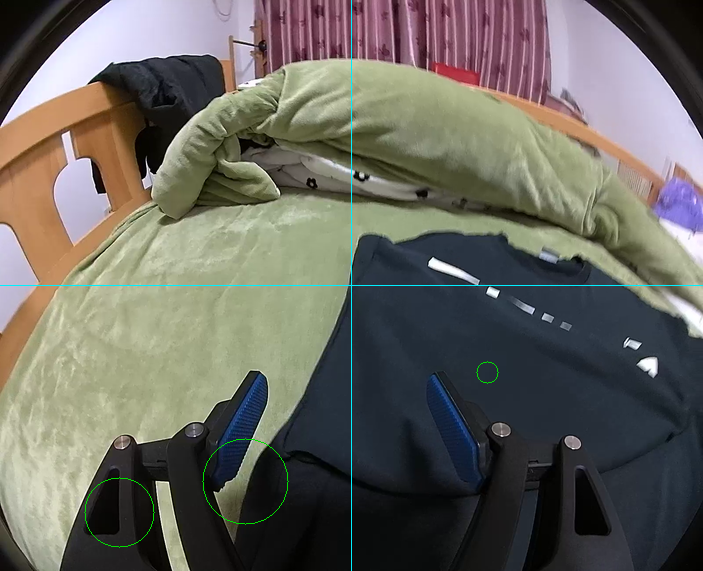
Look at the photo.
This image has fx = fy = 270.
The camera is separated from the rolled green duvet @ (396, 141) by 33.5 centimeters.
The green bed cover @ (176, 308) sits 26.6 centimeters from the camera.
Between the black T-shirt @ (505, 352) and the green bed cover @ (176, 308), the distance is 34.0 centimeters.
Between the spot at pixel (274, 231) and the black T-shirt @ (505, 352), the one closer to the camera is the black T-shirt @ (505, 352).
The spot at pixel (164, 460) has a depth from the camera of 6.1 centimeters.
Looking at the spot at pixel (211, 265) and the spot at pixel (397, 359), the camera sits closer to the spot at pixel (397, 359).
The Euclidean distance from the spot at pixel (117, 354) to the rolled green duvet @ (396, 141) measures 45.4 centimeters.
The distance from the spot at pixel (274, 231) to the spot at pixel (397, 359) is 27.3 centimeters.
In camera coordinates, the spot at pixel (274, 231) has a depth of 37.5 centimeters.
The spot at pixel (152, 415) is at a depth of 17.3 centimeters.
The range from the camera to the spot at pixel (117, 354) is 21.7 centimeters.
